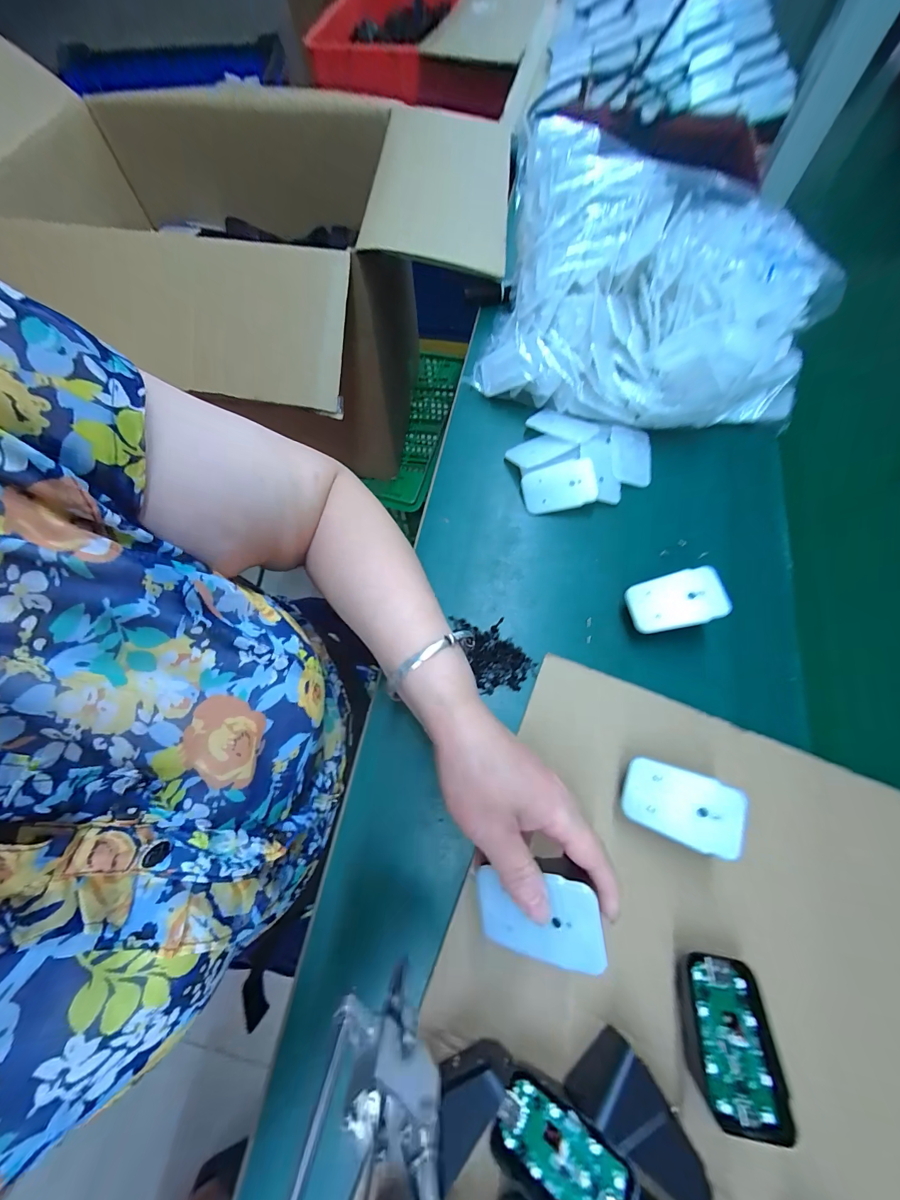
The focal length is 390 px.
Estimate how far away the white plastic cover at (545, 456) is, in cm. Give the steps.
Edge pixels: (509, 464), (570, 442)
Real size ≈ 6.7 cm
Apparent size = √((570 − 509)² + (464 − 442)²) = 65 px
Depth = focal length × real size ÷ apparent size = 390 × 6.7 ÷ 65 = 40.2 cm
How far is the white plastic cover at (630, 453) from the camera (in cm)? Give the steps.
Edge pixels: (629, 427), (631, 486)
Real size ≈ 6.1 cm
Apparent size = √((631 − 629)² + (486 − 427)²) = 59 px
Depth = focal length × real size ÷ apparent size = 390 × 6.1 ÷ 59 = 40.3 cm
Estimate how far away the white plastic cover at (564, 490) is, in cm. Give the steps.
Edge pixels: (522, 497), (597, 478)
Real size ≈ 7.6 cm
Apparent size = √((597 − 522)² + (497 − 478)²) = 77 px
Depth = focal length × real size ÷ apparent size = 390 × 7.6 ÷ 77 = 38.5 cm
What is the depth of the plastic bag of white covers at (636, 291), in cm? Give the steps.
Edge pixels: (516, 219), (844, 292)
Real size ≈ 35.2 cm
Apparent size = √((844 − 516)² + (292 − 219)²) = 336 px
Depth = focal length × real size ÷ apparent size = 390 × 35.2 ÷ 336 = 40.9 cm
